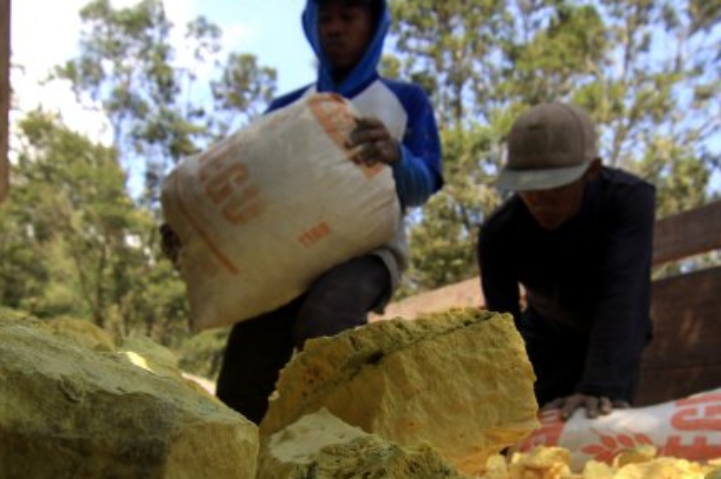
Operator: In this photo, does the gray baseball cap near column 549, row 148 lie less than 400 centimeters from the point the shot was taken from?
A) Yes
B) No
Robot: A)
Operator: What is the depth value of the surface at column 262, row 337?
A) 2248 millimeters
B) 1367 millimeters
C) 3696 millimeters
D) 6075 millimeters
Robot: A)
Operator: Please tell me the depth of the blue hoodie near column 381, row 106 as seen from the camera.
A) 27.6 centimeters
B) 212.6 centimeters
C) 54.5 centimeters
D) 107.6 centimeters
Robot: B)
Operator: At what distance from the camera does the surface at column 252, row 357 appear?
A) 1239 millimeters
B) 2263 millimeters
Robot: B)
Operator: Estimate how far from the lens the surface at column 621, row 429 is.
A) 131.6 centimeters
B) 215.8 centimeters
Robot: B)
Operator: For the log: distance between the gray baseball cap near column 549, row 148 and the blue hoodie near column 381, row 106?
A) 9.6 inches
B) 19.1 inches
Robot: B)
